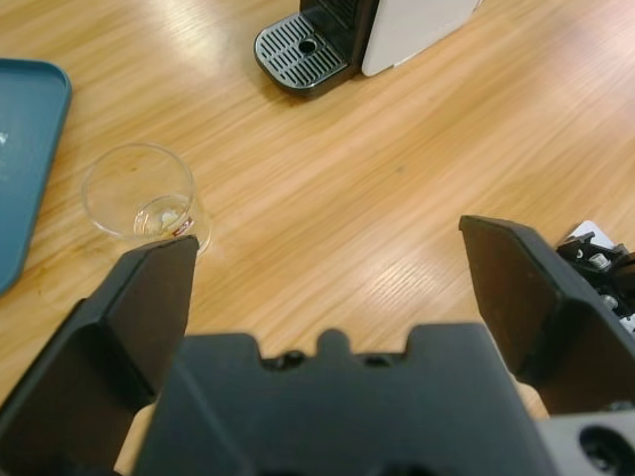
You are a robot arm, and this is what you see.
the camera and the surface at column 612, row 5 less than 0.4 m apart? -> nope
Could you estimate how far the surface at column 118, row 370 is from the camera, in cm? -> 7.8 cm
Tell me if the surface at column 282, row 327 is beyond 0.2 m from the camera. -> yep
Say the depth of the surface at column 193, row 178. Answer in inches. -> 13.2 in
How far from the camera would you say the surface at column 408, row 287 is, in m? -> 0.325 m
